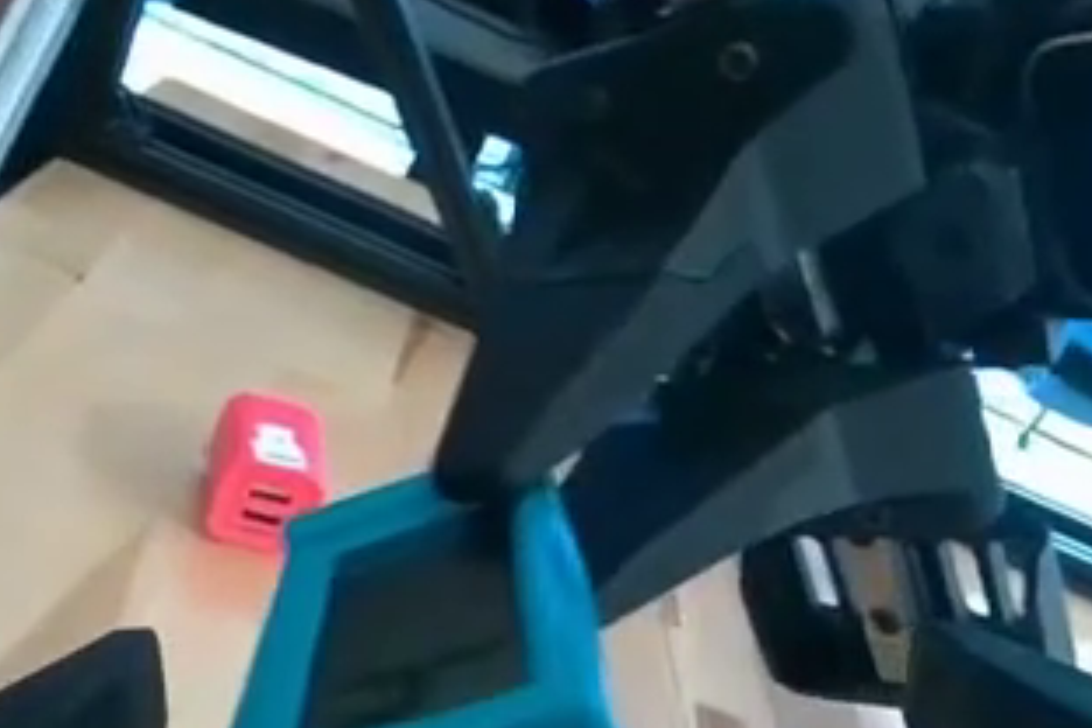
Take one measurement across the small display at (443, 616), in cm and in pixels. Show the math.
True size ≈ 2.1 cm
Edge pixels: (315, 653), (517, 595)
Size in the image = √((517 - 315)² + (653 - 595)²) = 210 px
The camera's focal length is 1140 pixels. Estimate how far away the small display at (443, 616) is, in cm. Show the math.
Depth = focal length · true size / size in the image = 1140 · 2.1 / 210 = 11.4 cm
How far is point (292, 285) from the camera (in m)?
0.53
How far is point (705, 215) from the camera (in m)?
0.14
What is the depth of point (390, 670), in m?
0.11
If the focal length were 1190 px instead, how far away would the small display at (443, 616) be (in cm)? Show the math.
Depth = focal length · true size / size in the image = 1190 · 2.1 / 210 = 11.9 cm
